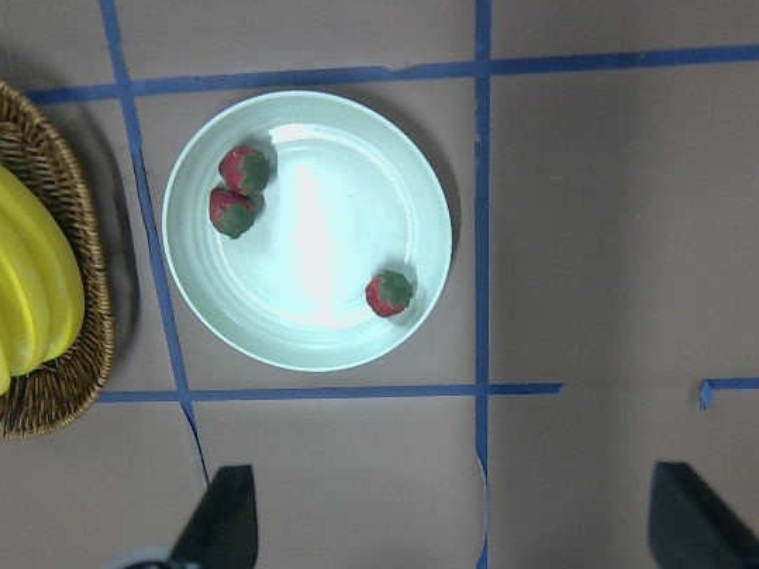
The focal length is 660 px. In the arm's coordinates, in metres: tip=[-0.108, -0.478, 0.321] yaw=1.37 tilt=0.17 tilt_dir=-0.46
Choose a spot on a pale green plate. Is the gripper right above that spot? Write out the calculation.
Pale green plate: pixel (354, 209)
Going straight down, the gripper lands at: (449, 214)
Gap right in the picture ≈ -0.066 m
Gap up in the picture ≈ 0.000 m
Picture right, in the arm's axes = (cos(yaw), sin(yaw)) = (cos(1.37), sin(1.37)) = (0.199, 0.980)
Picture up, in the arm's axes = (-sin(yaw), cos(yaw)) = (-0.980, 0.199)
Move = gap right · picture right + gap up · picture up = -0.066 · (0.199, 0.980) + 0.000 · (-0.980, 0.199) = (-0.013, -0.065) m
Goal = tip + move = (-0.108, -0.478) + (-0.013, -0.065) = (-0.121, -0.543) m
Length of the move = √((-0.013)² + (-0.065)²) = 0.066 m
Lined up (within 0.02 m)? 0.066 ≥ 0.02, so no
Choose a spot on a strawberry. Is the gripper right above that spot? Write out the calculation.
Strawberry: pixel (387, 292)
Going straight down, the gripper lands at: (449, 214)
Gap right in the picture ≈ -0.042 m
Gap up in the picture ≈ -0.051 m
Picture right, in the arm's axes = (cos(yaw), sin(yaw)) = (cos(1.37), sin(1.37)) = (0.199, 0.980)
Picture up, in the arm's axes = (-sin(yaw), cos(yaw)) = (-0.980, 0.199)
Move = gap right · picture right + gap up · picture up = -0.042 · (0.199, 0.980) + (-0.051) · (-0.980, 0.199) = (0.042, -0.051) m
Goal = tip + move = (-0.108, -0.478) + (0.042, -0.051) = (-0.066, -0.529) m
Length of the move = √(0.042² + (-0.051)²) = 0.066 m
Lined up (within 0.02 m)? 0.066 ≥ 0.02, so no
